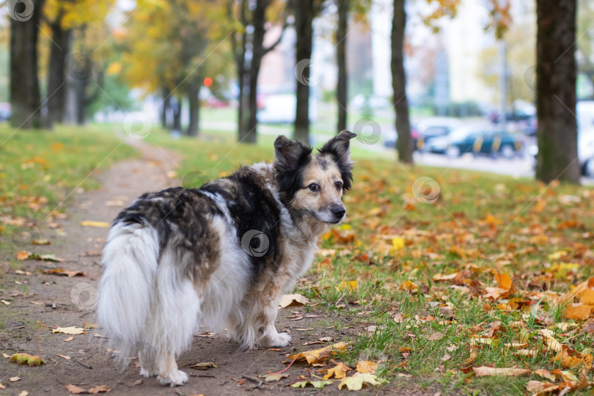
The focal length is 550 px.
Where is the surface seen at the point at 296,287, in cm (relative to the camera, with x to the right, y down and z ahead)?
(0, 90, 551)

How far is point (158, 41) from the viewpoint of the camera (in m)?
33.9

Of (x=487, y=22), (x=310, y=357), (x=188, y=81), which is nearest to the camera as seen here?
(x=310, y=357)

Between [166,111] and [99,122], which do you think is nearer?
[166,111]

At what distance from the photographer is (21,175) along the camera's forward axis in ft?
33.4

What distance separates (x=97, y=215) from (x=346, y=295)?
5.09 meters

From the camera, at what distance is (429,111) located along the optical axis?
202 ft

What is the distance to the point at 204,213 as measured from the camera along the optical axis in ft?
12.0

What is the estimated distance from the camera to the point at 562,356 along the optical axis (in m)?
3.75

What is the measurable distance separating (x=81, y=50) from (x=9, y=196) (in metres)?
34.0

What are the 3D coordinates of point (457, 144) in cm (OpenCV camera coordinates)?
(929, -312, 3180)

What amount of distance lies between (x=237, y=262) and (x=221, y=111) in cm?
6475

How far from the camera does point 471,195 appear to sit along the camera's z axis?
38.3ft

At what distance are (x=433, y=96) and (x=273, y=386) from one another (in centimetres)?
5927

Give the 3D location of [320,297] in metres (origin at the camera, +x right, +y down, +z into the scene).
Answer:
(0.23, 0.95, 5.23)

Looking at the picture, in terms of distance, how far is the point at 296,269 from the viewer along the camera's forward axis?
4.39 m

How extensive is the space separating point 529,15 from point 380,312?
45.1 m

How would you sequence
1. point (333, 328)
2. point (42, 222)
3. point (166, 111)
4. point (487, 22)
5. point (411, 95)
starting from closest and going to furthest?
point (333, 328) → point (42, 222) → point (487, 22) → point (166, 111) → point (411, 95)

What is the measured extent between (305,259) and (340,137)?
3.53ft

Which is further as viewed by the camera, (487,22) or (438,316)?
(487,22)

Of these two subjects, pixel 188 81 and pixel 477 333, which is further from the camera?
pixel 188 81

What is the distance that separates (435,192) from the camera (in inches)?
443

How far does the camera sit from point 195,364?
4012 mm
